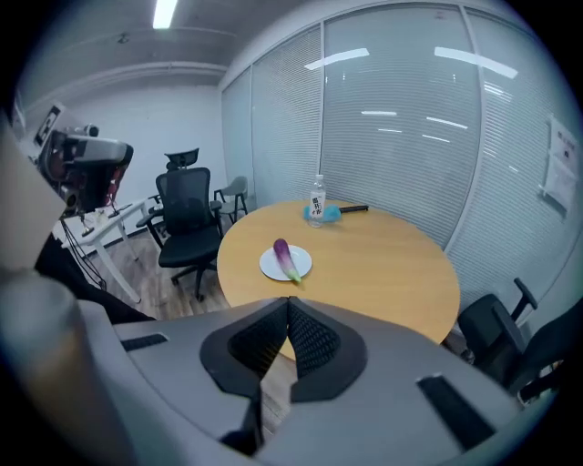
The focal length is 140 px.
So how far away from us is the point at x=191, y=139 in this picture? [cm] 191.4 centimeters
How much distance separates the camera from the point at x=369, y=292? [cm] 31.3 centimeters
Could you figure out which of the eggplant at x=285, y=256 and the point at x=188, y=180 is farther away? the point at x=188, y=180
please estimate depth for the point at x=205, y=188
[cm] 116.3 centimeters
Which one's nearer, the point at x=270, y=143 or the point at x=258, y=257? the point at x=258, y=257
